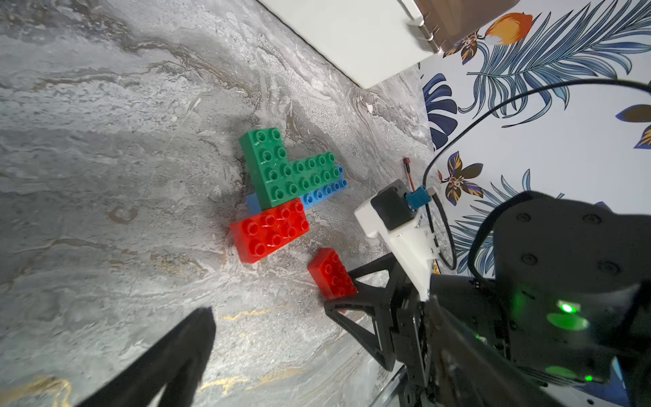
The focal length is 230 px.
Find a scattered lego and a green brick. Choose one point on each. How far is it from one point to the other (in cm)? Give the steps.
Scattered lego: at (326, 269), depth ≈ 24.9 cm
Green brick: at (265, 154), depth ≈ 19.5 cm
Gap in the image plane ≈ 12.1 cm
Depth gap = 24.9 − 19.5 = 5.4 cm
Total distance = √(gap in the image plane² + depth gap²) = √(12.1² + 5.4²) = 13.3 cm
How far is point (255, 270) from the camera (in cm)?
21.3
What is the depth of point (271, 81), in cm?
26.3
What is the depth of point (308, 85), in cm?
30.6
